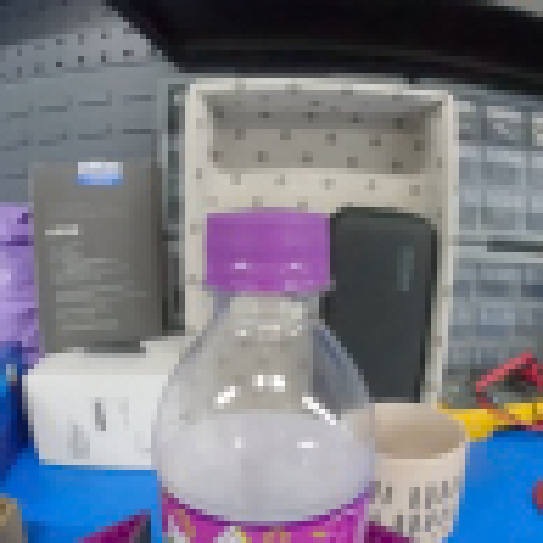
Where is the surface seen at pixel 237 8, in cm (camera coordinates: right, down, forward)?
(-3.1, -27.9, 46.1)

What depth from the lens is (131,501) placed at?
14.25 inches

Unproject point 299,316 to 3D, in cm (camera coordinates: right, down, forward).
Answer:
(0.7, 1.0, 11.3)

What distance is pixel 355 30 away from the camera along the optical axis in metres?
0.548

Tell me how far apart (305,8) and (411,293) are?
311 mm

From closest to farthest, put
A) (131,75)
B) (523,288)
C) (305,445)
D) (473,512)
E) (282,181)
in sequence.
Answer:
1. (305,445)
2. (473,512)
3. (282,181)
4. (523,288)
5. (131,75)

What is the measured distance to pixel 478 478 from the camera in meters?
0.393

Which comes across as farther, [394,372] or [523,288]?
[523,288]

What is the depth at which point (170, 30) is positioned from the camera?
21.57 inches

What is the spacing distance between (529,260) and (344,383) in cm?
51.1

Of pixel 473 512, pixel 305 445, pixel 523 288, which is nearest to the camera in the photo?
pixel 305 445

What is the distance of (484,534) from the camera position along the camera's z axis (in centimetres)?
31.3

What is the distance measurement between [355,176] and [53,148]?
0.464 m

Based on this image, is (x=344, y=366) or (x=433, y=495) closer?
(x=344, y=366)

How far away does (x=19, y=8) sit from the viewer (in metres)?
0.646

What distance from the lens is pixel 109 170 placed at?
18.53 inches

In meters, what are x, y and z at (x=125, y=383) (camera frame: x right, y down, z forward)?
(-0.125, 0.095, 0.401)

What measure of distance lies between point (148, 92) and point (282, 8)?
0.280 m

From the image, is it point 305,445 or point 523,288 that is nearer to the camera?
point 305,445

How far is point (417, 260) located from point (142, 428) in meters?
0.291

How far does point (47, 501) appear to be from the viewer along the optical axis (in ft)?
1.148

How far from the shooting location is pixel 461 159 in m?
0.515

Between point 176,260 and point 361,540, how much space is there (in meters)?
0.457
